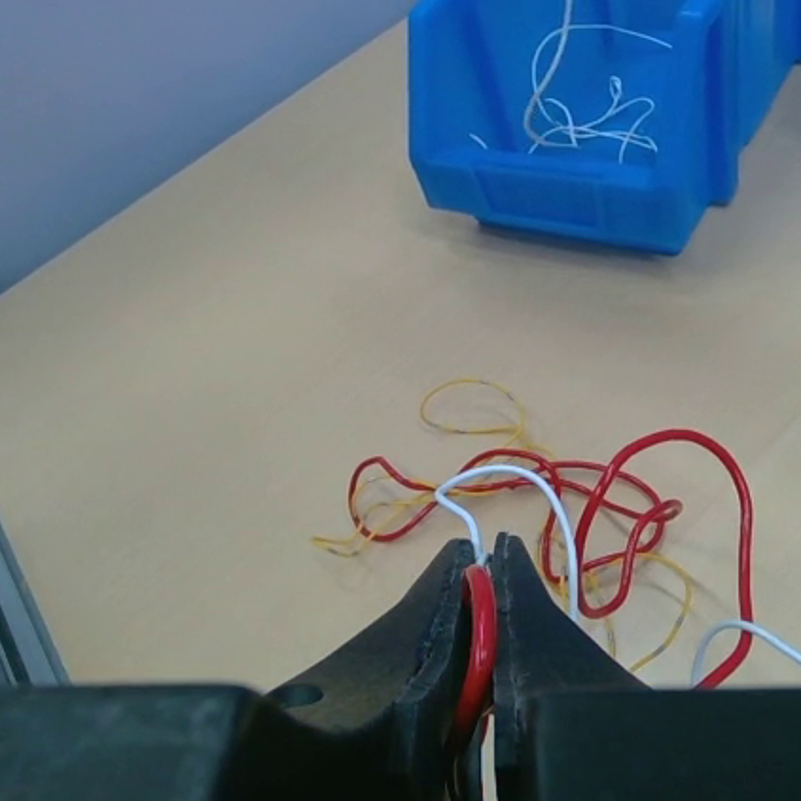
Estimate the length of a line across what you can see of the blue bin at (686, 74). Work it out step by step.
Actual size ≈ 18.6 cm
Edges: (409, 126), (758, 126)
Size in pixels = 758 - 409 = 349 px
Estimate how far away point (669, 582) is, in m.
0.277
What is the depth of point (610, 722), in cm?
3.3
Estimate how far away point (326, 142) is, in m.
0.530
